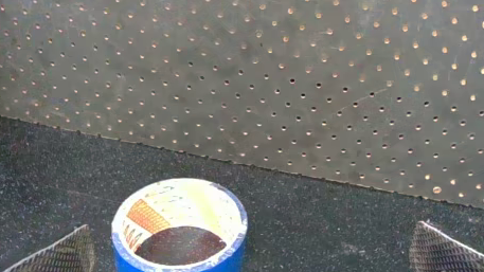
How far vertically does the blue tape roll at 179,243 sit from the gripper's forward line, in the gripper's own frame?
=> down by 14.4 centimetres
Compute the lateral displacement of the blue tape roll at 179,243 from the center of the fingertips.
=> left by 6.2 centimetres
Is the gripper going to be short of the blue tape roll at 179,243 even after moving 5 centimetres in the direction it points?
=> yes
